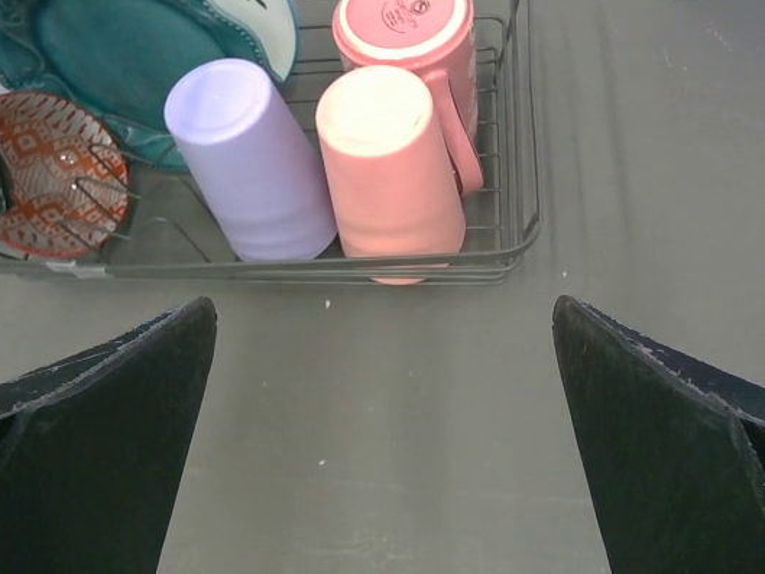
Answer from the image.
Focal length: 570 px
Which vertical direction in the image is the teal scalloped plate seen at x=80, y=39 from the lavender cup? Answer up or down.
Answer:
up
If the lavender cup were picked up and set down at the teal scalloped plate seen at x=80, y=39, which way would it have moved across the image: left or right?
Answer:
left
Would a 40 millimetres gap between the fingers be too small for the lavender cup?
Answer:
yep
